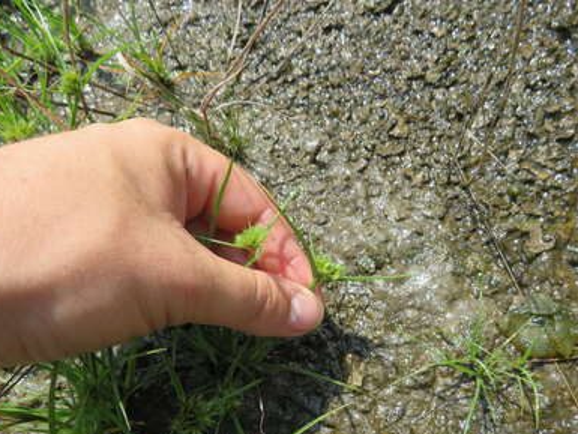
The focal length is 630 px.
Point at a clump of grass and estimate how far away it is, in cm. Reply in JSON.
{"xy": [487, 373], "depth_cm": 30.8}
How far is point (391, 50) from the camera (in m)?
0.365
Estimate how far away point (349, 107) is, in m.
0.363
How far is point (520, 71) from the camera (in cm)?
35.1
